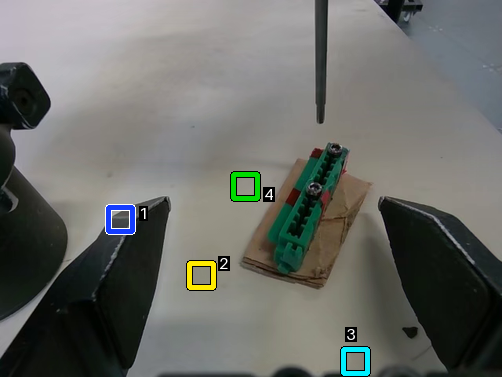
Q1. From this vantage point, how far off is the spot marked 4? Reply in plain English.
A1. The depth is 12.0 cm.

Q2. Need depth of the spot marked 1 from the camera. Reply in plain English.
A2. Its depth is about 7.7 cm.

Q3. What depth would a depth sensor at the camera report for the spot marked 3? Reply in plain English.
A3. I'd estimate 8.0 cm.

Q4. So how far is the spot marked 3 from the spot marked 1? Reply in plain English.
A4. Best guess: 7.1 cm.

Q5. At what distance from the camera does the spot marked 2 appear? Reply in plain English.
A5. About 9.8 cm.

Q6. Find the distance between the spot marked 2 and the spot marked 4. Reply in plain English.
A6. It's about 3.9 cm.

